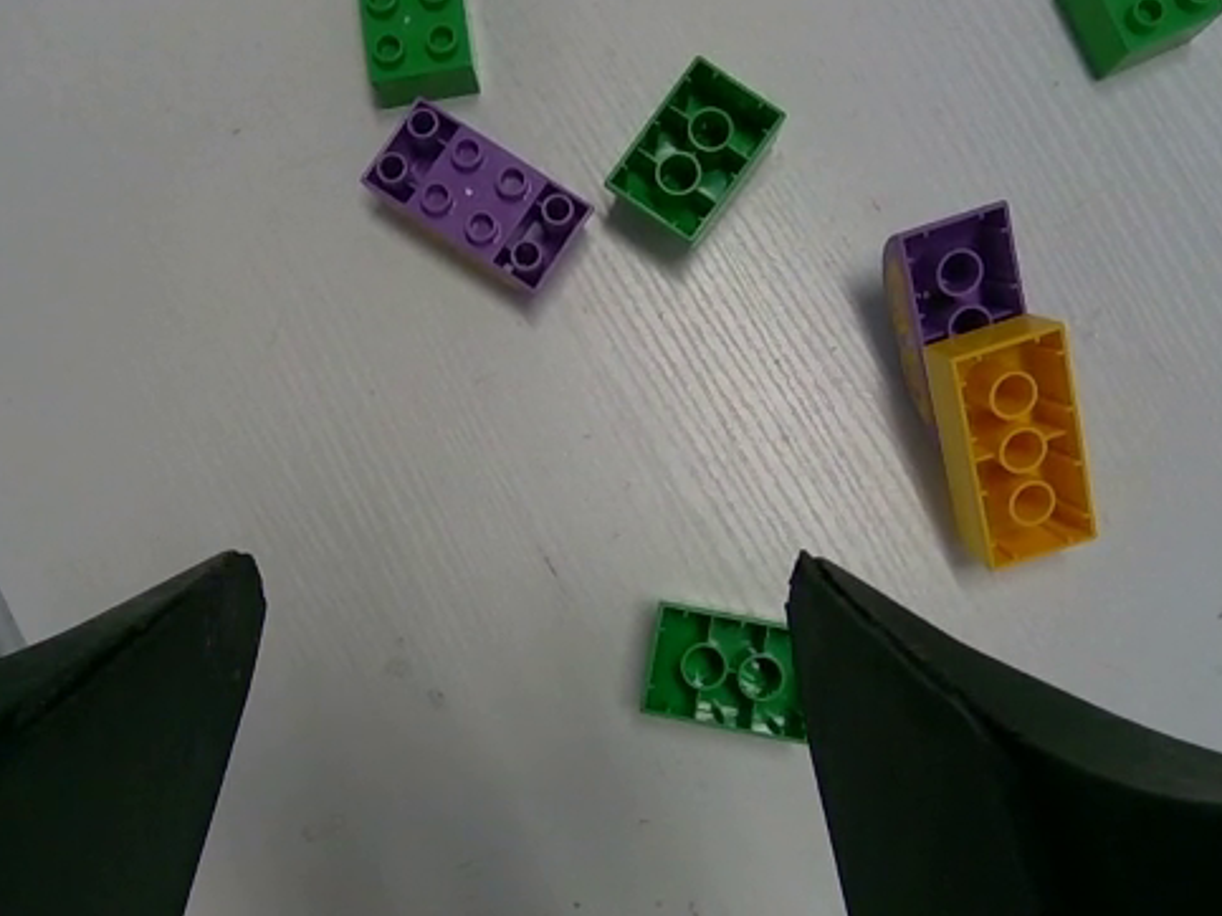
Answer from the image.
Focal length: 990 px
Question: From this camera angle, which side of the orange-yellow lego seen at (1000, 378) should you search to find the purple lego seen at (444, 175): left or right?
Options: left | right
Answer: left

Question: If someone at the camera is told to take the leftmost of the two, which do they pick, the purple lego seen at (444, 175) or the orange-yellow lego seen at (1000, 378)?
Options: the purple lego | the orange-yellow lego
Answer: the purple lego

Question: In OpenGL-style texture coordinates with v = 0 at the bottom of the image, which has the smaller v, the purple lego seen at (444, 175) or the orange-yellow lego seen at (1000, 378)?
Options: the orange-yellow lego | the purple lego
Answer: the orange-yellow lego

